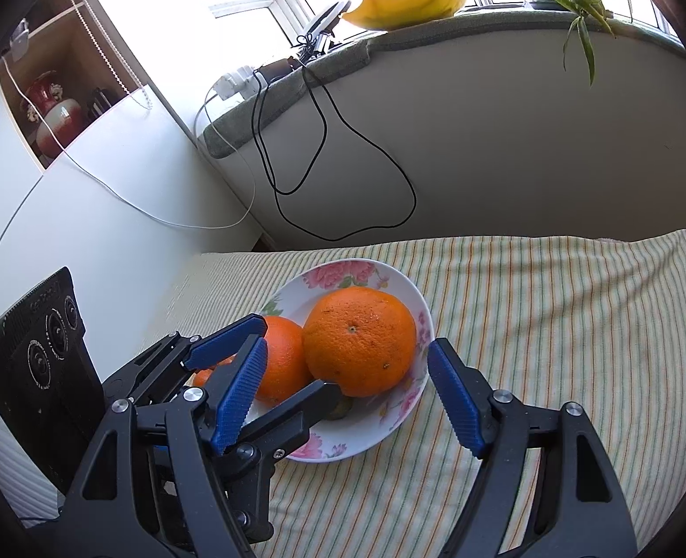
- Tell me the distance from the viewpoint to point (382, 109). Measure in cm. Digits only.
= 33
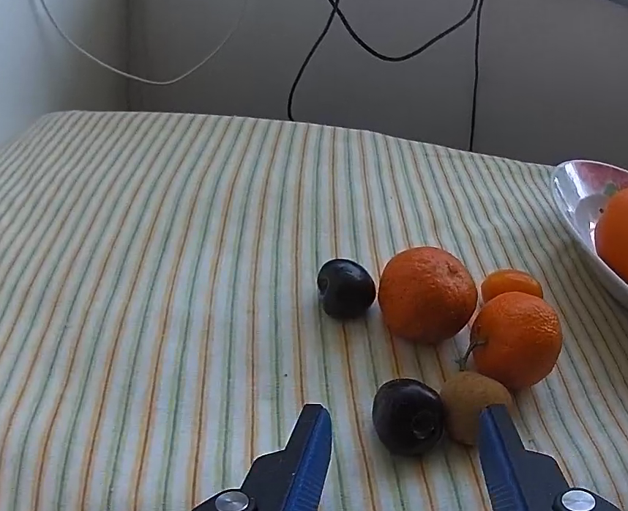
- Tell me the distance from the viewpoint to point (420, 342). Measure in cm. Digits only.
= 18
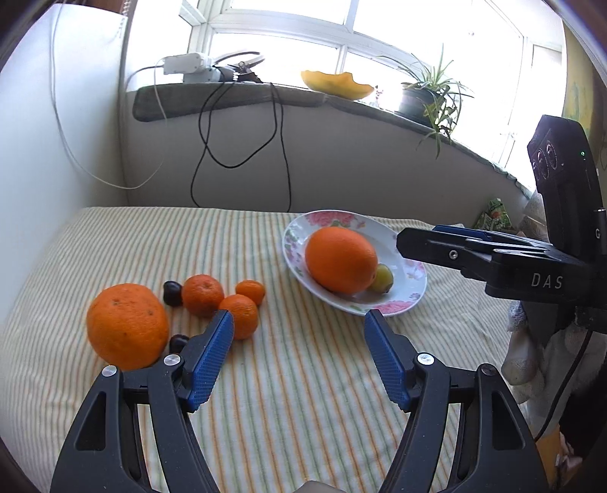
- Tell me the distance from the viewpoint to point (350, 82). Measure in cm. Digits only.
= 39
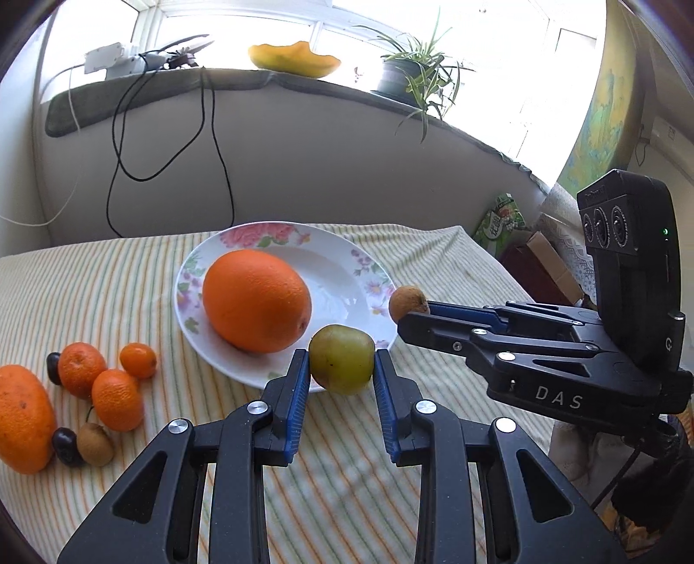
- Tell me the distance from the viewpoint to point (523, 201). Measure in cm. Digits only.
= 82
